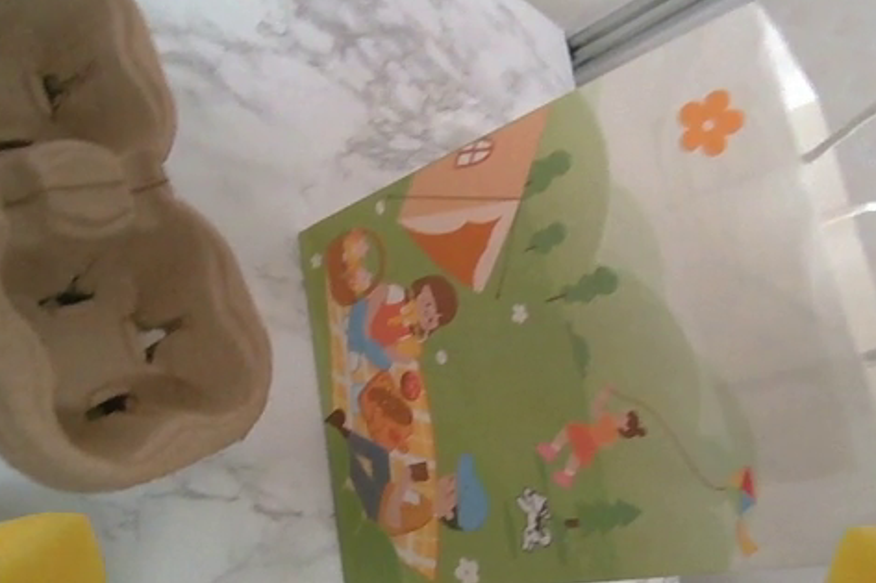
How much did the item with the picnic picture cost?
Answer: I can't tell its price from the photo.
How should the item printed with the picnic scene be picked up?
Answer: Grip it gently by an edge so that it doesn't crease or tear.
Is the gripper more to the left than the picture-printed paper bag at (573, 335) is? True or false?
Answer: True
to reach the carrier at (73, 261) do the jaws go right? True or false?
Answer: False
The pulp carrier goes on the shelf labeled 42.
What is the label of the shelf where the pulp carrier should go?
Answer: The shelf is labeled 42.
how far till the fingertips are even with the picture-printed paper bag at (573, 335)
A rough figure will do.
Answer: Moving straight along its axis, the tool tip reaches the level of the picture-printed paper bag at (573, 335) after 0.21 m.
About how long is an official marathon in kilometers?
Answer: About 42.2 kilometers
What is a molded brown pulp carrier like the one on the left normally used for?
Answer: It is normally used to hold items such as drink cups steady while they are carried.
